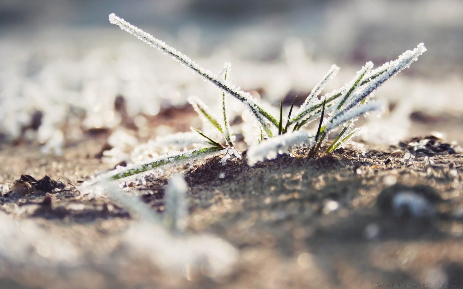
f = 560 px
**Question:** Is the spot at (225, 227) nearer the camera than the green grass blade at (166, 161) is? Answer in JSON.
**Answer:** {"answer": true}

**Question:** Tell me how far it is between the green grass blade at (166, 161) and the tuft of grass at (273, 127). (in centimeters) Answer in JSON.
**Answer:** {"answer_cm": 3.7}

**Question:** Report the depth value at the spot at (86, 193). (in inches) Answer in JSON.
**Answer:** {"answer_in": 6.8}

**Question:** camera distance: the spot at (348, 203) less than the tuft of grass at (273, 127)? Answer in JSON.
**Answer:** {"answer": true}

